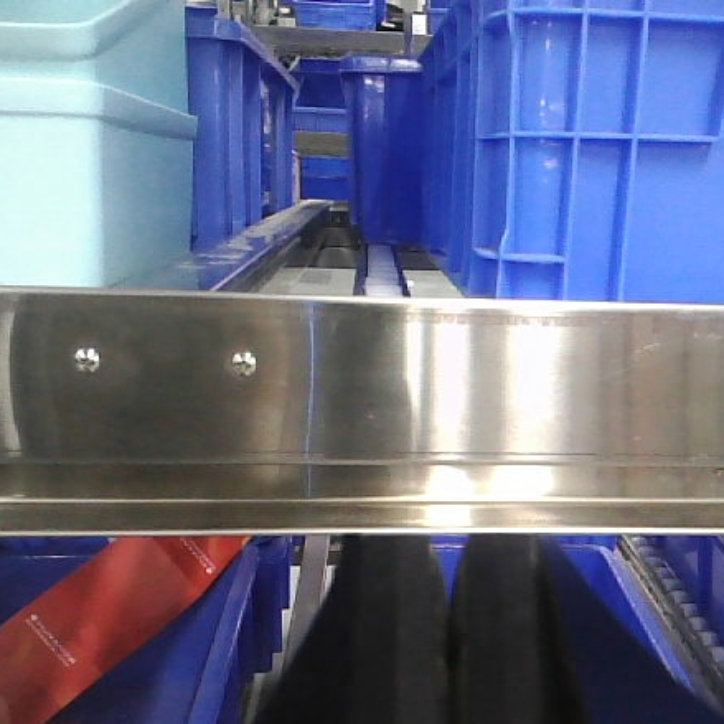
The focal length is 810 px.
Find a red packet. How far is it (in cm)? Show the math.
Location: (50, 652)
Edges: (31, 604), (95, 680)
Size in pixels = √((95 − 31)² + (680 − 604)²) = 99 px
Physical size ≈ 10.3 cm
Distance from the camera = focal length × physical size / size in pixels = 810 × 10.3 / 99 = 84.3 cm
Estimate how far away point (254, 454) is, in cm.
32.0
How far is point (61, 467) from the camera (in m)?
0.315
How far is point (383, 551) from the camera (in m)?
0.103
